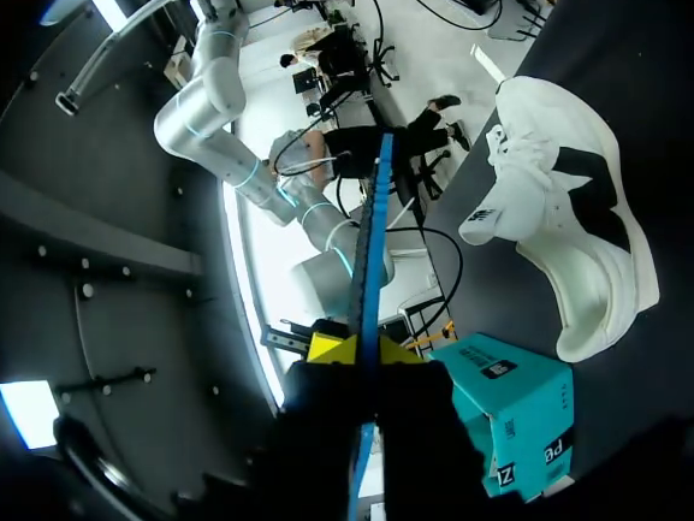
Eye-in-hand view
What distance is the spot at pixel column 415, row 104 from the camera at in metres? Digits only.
2.15
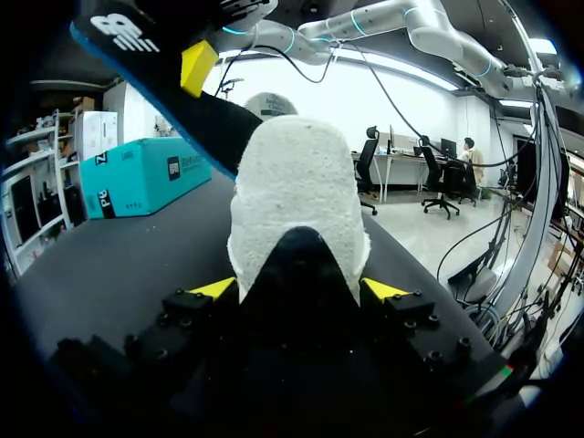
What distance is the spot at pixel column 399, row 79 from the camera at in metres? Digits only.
2.50
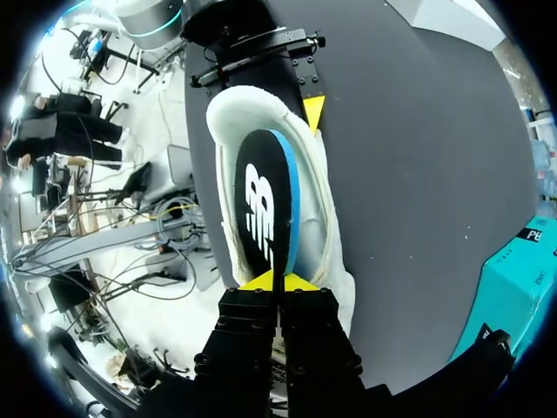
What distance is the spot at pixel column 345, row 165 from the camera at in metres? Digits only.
0.19
